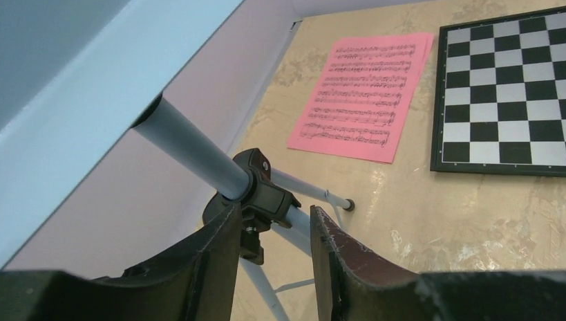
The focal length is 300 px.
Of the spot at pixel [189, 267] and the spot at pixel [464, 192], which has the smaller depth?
The spot at pixel [189, 267].
